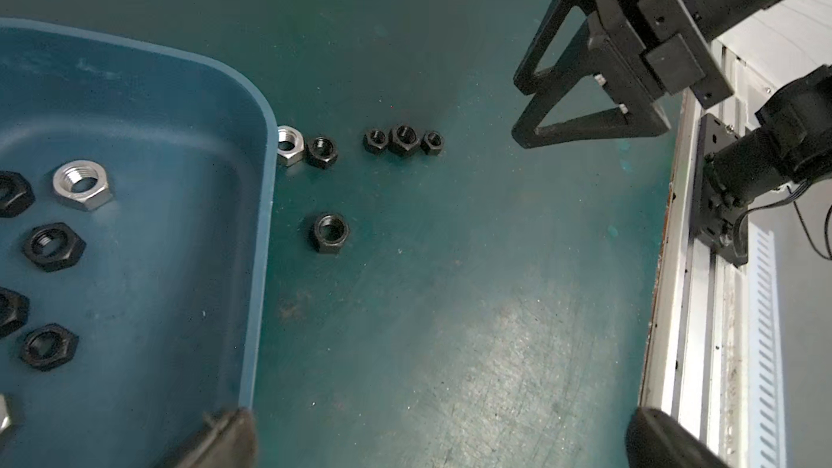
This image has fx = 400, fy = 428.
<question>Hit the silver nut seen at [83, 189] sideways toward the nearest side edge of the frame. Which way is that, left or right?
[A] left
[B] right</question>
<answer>[A]</answer>
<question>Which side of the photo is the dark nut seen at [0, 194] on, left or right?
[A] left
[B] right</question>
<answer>[A]</answer>
